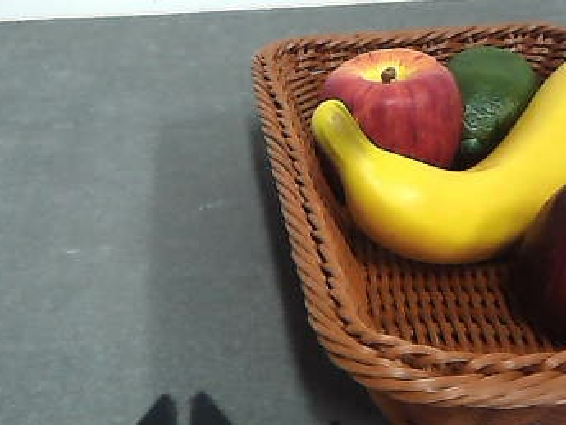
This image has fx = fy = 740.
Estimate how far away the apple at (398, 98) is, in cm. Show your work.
Real size ≈ 6.5 cm
Edge pixels: (328, 75), (462, 120)
Size in pixels = sqrt((462 - 328)^2 + (120 - 75)^2) = 141 px
Distance from the camera = focal length * real size / size in pixels = 740 * 6.5 / 141 = 34.1 cm
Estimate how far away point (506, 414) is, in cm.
22.7
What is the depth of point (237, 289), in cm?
34.0
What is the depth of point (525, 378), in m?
0.203
